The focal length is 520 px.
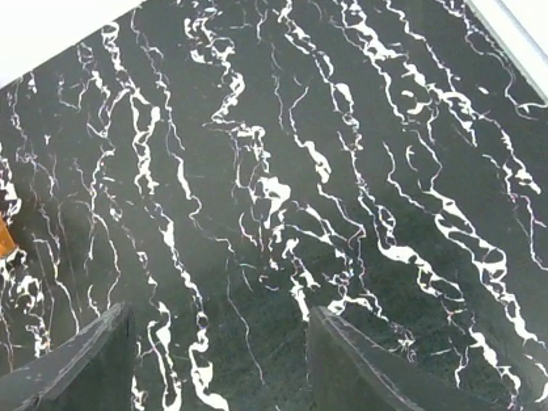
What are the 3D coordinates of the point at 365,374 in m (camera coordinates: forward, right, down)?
(0.093, 0.017, 0.031)

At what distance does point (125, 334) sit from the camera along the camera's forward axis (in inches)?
5.25

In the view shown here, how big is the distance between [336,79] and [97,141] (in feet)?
0.979

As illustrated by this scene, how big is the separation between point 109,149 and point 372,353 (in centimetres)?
57.6

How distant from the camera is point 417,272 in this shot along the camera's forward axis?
1.555ft

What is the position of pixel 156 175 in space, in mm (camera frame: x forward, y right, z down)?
(593, -137, -35)

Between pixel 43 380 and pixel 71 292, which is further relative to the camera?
pixel 71 292

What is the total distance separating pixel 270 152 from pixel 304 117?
53 mm

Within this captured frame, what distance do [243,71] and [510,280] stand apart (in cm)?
36.3

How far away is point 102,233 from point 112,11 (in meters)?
0.324

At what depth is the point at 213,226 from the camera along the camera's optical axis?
0.547 meters

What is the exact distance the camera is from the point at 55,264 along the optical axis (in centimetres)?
58.2

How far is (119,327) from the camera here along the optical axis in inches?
4.92

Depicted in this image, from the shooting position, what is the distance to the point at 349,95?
566mm

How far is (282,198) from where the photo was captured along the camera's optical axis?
538 mm

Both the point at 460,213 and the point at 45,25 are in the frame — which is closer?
the point at 460,213

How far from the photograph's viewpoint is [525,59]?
1.736 ft

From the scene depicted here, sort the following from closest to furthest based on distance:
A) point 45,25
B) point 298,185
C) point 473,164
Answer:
point 473,164 < point 298,185 < point 45,25

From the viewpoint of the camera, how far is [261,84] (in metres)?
0.602

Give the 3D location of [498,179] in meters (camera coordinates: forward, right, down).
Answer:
(0.490, 0.203, -0.023)

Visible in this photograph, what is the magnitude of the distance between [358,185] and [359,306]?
0.398 feet

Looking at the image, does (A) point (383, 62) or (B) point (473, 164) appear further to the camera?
(A) point (383, 62)

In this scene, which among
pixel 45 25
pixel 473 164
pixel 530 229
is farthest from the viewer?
pixel 45 25
